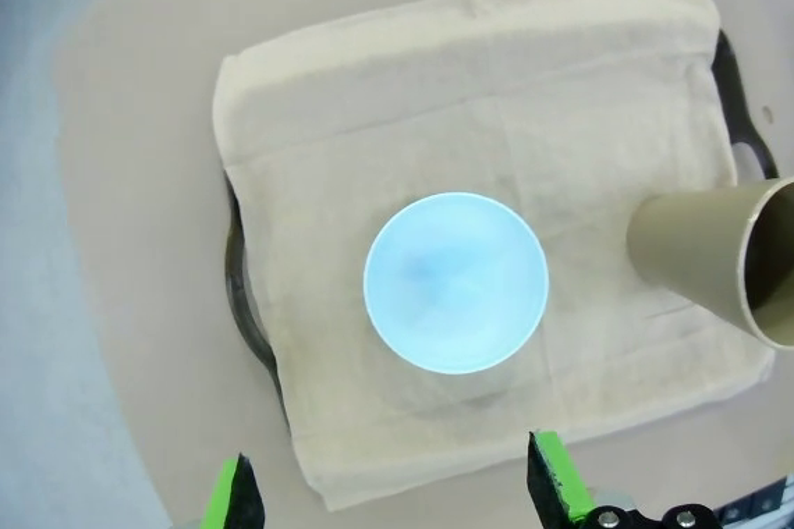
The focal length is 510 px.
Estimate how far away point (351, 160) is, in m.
0.345
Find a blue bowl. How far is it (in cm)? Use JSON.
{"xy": [456, 269], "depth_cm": 33.8}
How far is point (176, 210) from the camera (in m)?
0.356
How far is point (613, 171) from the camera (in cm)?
34.9
